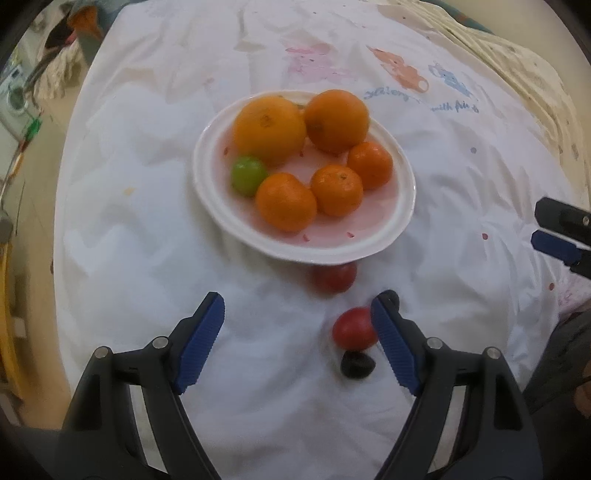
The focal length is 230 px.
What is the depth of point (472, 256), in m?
0.178
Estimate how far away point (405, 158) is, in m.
0.201
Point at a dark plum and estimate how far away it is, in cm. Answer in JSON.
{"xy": [357, 364], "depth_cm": 13.0}
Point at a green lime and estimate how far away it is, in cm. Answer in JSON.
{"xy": [248, 174], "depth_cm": 16.4}
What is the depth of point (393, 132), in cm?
23.0
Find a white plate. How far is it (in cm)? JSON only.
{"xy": [401, 218], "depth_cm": 17.3}
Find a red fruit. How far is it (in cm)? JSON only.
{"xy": [334, 278], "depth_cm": 15.4}
